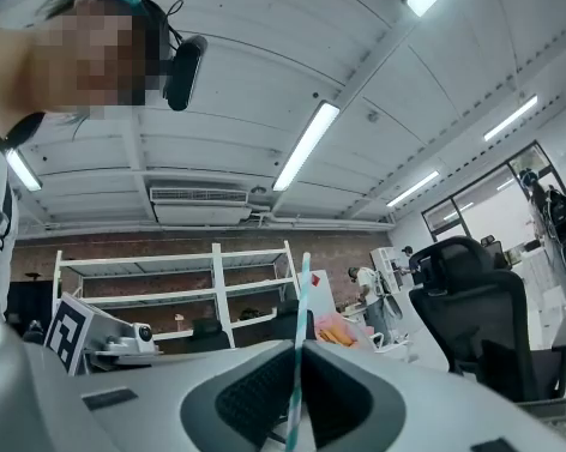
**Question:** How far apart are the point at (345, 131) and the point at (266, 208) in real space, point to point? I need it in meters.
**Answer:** 1.69 metres.

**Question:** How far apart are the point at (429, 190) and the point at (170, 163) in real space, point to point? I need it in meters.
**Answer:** 5.29 metres.

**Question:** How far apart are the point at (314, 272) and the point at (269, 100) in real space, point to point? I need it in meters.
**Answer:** 2.23 metres.

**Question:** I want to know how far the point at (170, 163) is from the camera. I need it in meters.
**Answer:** 2.02 metres.

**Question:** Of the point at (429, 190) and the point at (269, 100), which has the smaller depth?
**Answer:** The point at (269, 100).

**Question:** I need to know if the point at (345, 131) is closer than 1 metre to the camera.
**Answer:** No.

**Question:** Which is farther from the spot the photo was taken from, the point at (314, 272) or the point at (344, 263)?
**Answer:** The point at (344, 263).

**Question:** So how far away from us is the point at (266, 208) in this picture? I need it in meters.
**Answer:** 3.08 metres.

